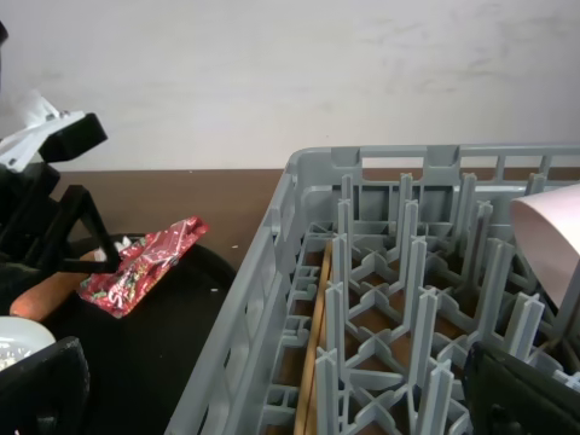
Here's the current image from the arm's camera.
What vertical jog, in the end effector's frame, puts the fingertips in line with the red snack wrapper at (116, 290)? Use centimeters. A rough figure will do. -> 15 cm down
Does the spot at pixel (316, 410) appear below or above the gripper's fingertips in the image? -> below
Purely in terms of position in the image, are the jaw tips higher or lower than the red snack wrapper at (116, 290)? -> lower
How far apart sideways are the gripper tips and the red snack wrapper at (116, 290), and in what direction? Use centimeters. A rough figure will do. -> 15 cm left
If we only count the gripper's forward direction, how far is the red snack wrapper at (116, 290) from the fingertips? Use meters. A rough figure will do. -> about 0.23 m
